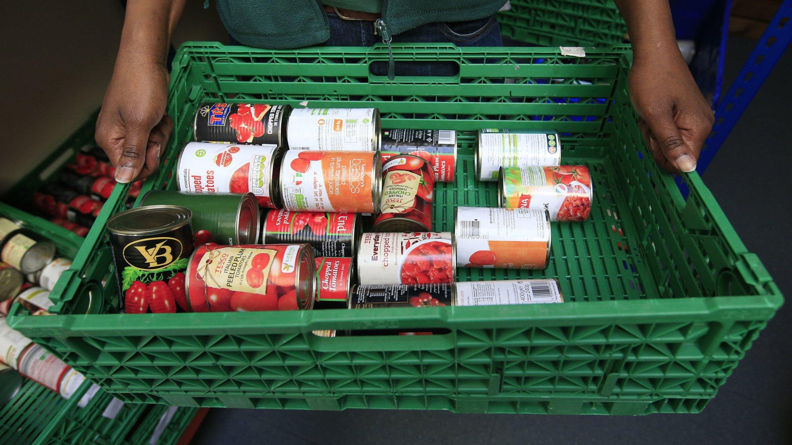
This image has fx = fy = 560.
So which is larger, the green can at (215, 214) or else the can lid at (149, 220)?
The green can
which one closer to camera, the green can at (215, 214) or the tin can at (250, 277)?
The tin can
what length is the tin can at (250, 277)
10.2 cm
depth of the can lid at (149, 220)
49.3 cm
